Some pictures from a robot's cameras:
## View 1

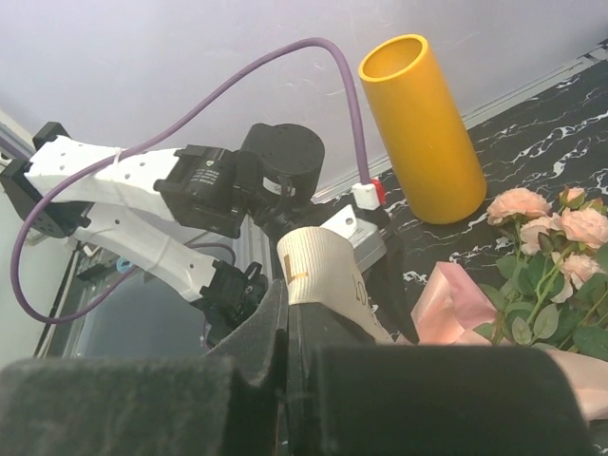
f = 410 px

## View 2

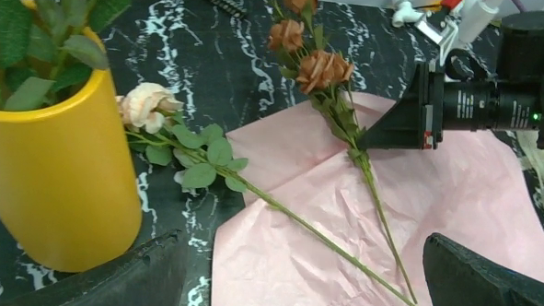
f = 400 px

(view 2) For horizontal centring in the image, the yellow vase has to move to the right.
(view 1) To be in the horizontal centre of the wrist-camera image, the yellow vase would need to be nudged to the left.
